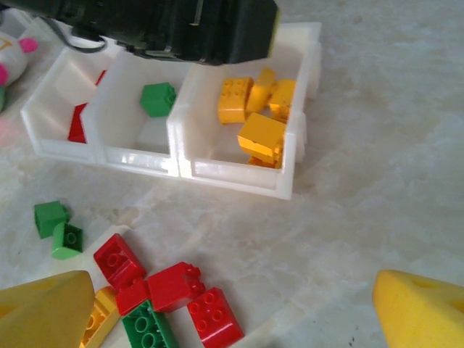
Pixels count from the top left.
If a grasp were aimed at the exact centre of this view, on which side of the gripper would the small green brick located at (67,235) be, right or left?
Left.
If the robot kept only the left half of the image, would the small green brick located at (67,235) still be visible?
Yes.
